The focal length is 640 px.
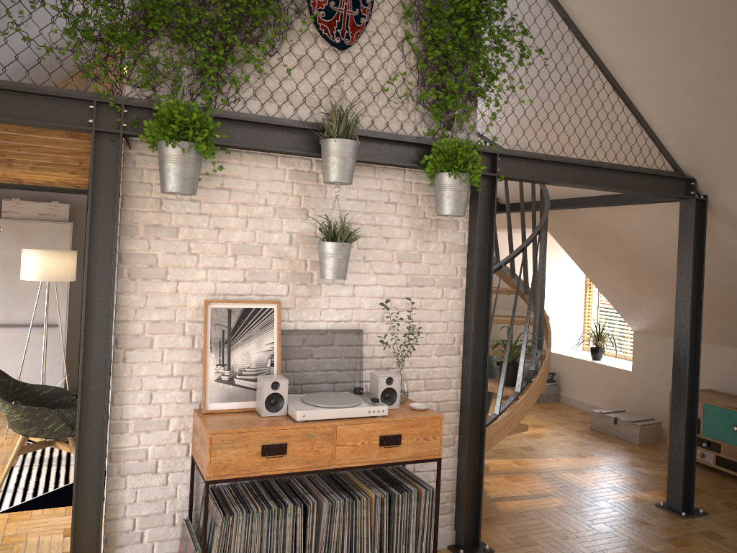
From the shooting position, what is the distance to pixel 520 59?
4.13 metres

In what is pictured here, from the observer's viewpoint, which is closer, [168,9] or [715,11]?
[168,9]

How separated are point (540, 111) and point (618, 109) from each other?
75 cm

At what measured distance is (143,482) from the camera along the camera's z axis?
10.7 feet

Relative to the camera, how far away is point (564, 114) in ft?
16.9

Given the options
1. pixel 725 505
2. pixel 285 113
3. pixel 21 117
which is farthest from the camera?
pixel 725 505

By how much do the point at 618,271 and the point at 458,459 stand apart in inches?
133

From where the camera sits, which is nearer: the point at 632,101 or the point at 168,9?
the point at 168,9

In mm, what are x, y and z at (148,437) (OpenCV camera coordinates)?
(-1132, 967, 3282)

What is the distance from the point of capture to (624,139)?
4915 millimetres

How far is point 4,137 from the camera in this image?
3.78 metres

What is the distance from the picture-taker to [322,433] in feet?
10.4

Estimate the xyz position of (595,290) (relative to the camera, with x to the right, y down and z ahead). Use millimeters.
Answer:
(3103, 562, 8713)

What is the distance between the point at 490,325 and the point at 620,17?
83.5 inches

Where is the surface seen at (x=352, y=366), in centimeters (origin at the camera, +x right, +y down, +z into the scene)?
(-9, 68, 371)

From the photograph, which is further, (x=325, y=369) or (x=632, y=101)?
(x=632, y=101)

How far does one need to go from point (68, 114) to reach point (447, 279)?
90.8 inches

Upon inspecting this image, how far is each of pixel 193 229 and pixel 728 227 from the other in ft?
13.2

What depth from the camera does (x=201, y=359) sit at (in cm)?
338

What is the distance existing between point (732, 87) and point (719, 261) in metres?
1.92

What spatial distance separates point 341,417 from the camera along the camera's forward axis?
128 inches

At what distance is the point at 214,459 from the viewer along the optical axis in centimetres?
297

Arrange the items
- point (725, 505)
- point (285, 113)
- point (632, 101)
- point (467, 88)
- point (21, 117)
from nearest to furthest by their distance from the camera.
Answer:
point (21, 117)
point (285, 113)
point (467, 88)
point (632, 101)
point (725, 505)
